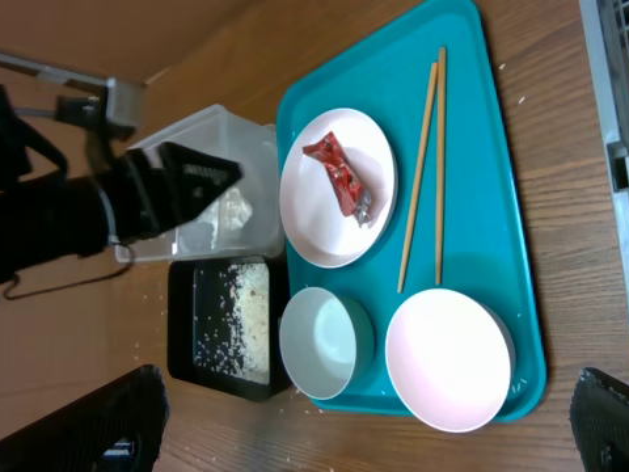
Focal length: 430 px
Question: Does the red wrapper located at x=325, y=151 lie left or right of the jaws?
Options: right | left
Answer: left

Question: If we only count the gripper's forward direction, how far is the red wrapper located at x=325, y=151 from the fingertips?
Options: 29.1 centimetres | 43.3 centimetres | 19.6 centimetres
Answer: 43.3 centimetres

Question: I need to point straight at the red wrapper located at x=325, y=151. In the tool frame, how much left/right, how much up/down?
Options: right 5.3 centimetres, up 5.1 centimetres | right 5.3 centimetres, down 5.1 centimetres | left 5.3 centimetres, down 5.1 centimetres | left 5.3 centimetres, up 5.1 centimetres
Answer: left 5.3 centimetres, down 5.1 centimetres

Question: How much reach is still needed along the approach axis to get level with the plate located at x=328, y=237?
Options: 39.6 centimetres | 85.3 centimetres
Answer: 39.6 centimetres

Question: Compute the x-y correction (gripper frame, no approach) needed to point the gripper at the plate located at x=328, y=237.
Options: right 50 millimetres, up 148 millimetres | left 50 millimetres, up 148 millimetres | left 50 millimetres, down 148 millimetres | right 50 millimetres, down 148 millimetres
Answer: left 50 millimetres, down 148 millimetres

